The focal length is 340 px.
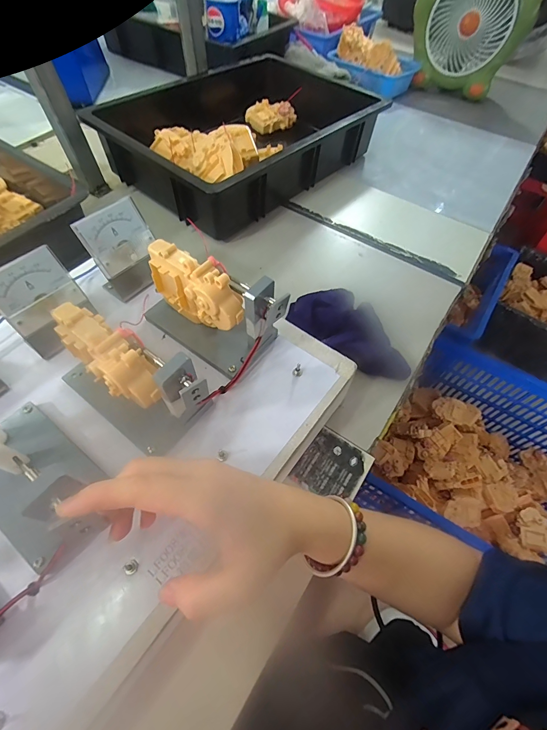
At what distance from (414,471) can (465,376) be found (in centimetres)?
31.8

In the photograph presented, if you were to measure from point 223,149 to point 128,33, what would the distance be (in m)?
0.704

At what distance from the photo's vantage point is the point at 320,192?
59.0 cm

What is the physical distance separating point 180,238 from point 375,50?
74.7 cm

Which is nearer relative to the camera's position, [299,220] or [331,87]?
[299,220]

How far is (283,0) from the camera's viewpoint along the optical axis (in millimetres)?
994

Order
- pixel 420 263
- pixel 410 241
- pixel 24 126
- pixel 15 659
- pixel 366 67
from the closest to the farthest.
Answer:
pixel 15 659, pixel 420 263, pixel 410 241, pixel 24 126, pixel 366 67

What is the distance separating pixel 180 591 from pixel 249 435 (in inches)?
5.04

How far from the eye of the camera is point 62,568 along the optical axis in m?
0.237

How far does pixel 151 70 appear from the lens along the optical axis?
34.34 inches

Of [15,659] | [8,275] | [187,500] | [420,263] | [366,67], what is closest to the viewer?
[187,500]

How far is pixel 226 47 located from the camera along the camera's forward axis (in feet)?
2.497

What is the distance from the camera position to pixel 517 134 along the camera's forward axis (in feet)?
2.748

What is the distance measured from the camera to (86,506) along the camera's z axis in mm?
177

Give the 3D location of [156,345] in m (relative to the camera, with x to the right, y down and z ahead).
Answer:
(-0.116, -0.019, 0.335)

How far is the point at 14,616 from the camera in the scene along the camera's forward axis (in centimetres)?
22.2

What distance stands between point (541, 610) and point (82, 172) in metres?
0.775

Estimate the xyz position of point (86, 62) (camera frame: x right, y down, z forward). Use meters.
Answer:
(-0.396, -0.639, 0.719)

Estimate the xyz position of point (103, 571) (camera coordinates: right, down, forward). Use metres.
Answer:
(-0.119, 0.144, 0.238)

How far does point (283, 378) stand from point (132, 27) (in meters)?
1.040

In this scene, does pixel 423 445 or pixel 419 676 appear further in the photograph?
pixel 423 445

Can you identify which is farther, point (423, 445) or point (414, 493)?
point (423, 445)

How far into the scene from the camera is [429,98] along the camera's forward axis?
886 millimetres
